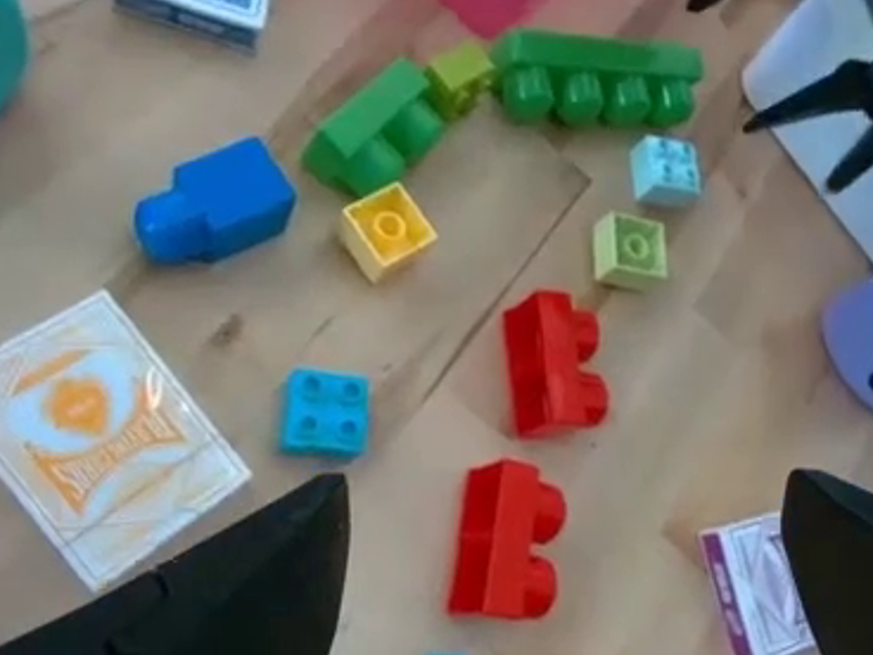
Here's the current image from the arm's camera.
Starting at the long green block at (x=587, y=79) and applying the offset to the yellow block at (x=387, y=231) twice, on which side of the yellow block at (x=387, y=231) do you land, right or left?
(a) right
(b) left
(b) left
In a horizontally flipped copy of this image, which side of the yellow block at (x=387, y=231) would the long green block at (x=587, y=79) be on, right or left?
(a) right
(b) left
(b) left
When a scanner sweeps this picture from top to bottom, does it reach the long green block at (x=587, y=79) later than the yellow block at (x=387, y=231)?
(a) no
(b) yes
(a) no
